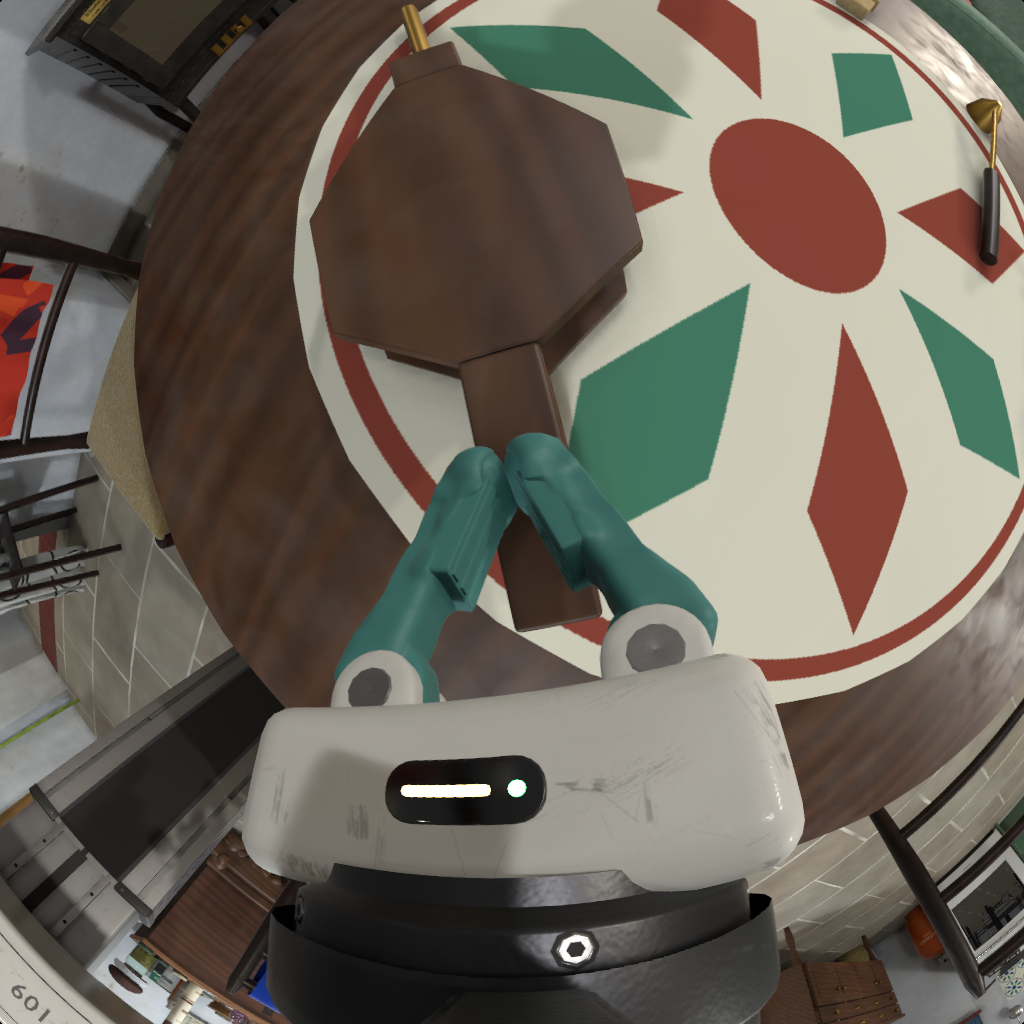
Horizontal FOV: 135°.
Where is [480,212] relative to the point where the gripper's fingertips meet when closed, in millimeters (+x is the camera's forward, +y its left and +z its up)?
(16, 12, 102)

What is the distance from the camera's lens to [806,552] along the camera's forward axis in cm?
19.7

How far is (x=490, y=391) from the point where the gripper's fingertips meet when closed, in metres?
0.030

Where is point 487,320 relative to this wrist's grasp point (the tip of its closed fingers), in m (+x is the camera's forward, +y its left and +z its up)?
(0.014, 0.008, 0.052)

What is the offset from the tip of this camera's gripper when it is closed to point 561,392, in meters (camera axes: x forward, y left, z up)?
(0.079, -0.024, 0.045)

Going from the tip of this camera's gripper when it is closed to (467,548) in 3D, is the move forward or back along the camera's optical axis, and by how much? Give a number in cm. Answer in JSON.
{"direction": "back", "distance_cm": 2.6}

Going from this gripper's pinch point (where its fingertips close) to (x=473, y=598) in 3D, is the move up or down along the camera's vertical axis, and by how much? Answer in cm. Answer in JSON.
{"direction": "down", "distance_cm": 3.2}

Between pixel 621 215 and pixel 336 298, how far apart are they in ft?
0.370

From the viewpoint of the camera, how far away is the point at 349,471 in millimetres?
223

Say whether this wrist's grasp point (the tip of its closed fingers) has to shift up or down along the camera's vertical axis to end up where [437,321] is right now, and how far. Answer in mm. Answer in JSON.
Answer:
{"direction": "up", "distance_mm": 54}

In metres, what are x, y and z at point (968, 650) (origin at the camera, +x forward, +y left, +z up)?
(0.187, -0.347, -0.105)

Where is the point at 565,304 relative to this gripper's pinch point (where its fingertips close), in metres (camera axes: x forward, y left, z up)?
(0.009, -0.018, 0.056)

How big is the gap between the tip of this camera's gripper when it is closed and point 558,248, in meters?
0.083

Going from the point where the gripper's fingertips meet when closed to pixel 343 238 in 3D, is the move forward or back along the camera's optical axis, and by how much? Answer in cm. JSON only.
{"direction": "forward", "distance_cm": 2.7}

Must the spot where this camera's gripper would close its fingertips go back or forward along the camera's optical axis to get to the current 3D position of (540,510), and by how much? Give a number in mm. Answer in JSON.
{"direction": "back", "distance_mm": 28}

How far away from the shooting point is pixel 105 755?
34.4cm

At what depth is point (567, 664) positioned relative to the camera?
0.741 ft

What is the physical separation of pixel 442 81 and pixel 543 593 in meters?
0.255

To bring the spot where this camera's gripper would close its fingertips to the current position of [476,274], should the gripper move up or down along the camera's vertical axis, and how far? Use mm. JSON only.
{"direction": "up", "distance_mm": 72}

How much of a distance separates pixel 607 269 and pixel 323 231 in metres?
0.125
